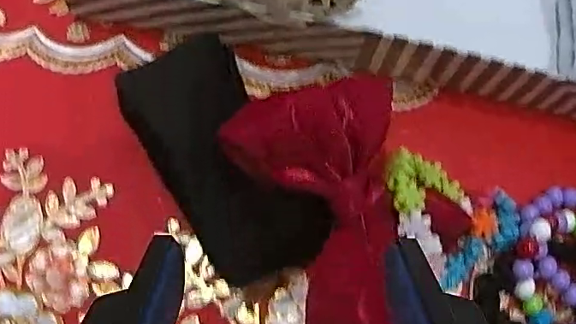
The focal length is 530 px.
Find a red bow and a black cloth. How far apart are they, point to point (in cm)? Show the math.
Red bow: at (314, 141), depth ≈ 19.5 cm
Black cloth: at (257, 230), depth ≈ 18.8 cm
Gap across the image ≈ 3.8 cm
Depth gap = 19.5 − 18.8 = 0.7 cm
Distance = √(gap across the image² + depth gap²) = √(3.8² + 0.7²) = 3.9 cm
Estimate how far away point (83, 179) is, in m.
0.221
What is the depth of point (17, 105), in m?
0.232
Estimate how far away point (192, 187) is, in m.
0.191
